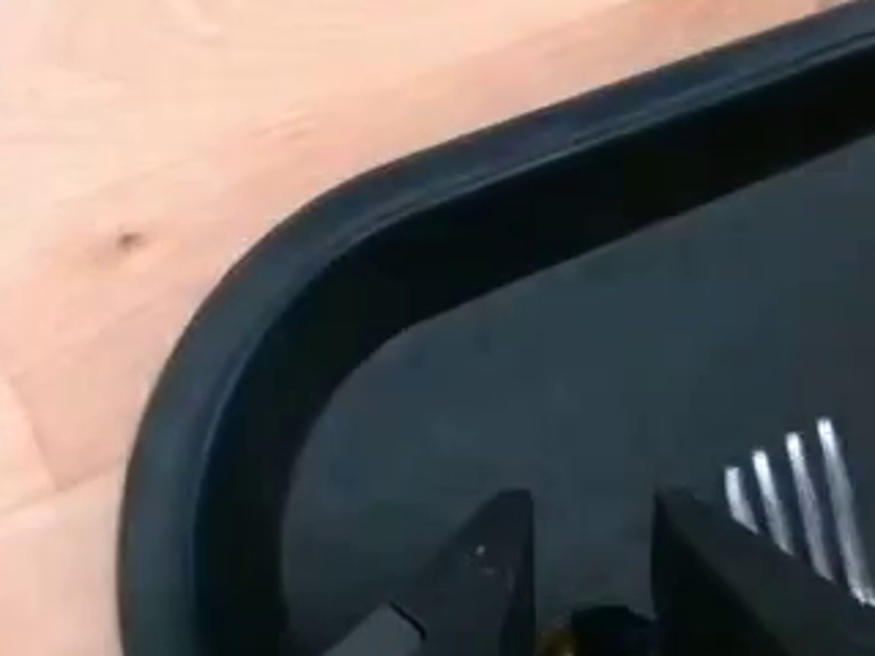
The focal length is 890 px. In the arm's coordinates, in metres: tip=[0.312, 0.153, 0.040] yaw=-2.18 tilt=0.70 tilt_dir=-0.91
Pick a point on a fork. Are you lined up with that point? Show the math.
Fork: pixel (810, 504)
Spot straight below the gripper: (499, 581)
Offset right in the image ≈ 0.059 m
Offset up in the image ≈ 0.015 m
Image right, in the arm's axes = (cos(yaw), sin(yaw)) = (cos(-2.18), sin(-2.18)) = (-0.572, -0.820)
Image up, in the arm's axes = (-sin(yaw), cos(yaw)) = (0.820, -0.572)
Move = offset right · image right + offset up · image up = 0.059 · (-0.572, -0.820) + 0.015 · (0.820, -0.572) = (-0.021, -0.057) m
Target = tip + move = (0.312, 0.153) + (-0.021, -0.057) = (0.291, 0.096) m
Distance to move = √((-0.021)² + (-0.057)²) = 0.061 m
Lined up (within 0.02 m)? 0.061 ≥ 0.02, so no
